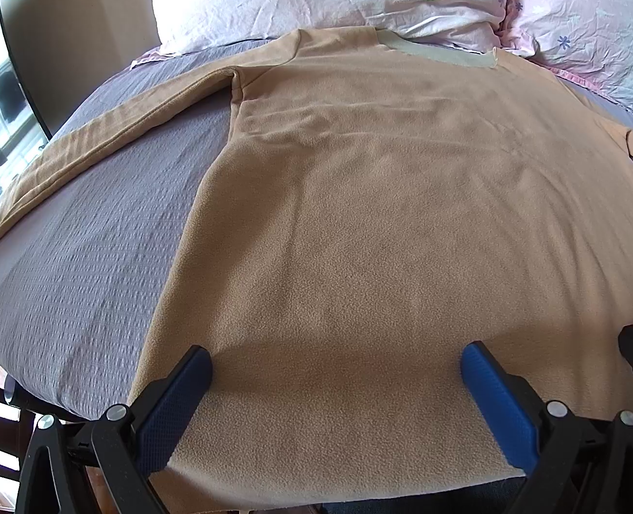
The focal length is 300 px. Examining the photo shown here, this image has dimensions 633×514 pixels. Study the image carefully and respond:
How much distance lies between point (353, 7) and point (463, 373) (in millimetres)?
408

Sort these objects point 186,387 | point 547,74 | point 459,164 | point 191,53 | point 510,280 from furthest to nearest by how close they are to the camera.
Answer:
point 191,53
point 547,74
point 459,164
point 510,280
point 186,387

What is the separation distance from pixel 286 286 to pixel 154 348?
0.210 feet

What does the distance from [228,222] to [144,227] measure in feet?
0.196

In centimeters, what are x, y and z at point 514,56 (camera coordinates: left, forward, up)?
(-28.2, 29.5, 29.9)

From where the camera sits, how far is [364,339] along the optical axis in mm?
115

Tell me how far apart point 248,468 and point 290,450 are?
1.8cm

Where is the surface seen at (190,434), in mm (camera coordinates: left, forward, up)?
(50, 95, -68)

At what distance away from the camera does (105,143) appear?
0.202m

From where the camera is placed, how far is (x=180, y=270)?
127 mm

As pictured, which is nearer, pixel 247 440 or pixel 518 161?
pixel 247 440

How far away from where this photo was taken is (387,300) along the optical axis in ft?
0.403

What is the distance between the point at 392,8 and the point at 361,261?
0.365m

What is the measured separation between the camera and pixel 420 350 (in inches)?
4.33

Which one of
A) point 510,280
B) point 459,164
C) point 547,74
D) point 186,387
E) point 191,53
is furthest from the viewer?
point 191,53

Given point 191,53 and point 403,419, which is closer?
point 403,419

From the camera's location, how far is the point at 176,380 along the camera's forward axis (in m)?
0.084

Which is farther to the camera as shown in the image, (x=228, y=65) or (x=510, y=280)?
(x=228, y=65)

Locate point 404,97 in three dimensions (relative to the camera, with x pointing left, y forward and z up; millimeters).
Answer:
(-71, 218, 133)

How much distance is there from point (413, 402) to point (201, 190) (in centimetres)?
14.0

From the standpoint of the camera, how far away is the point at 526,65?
285mm

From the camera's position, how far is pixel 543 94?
0.243m

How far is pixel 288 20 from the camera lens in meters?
0.304
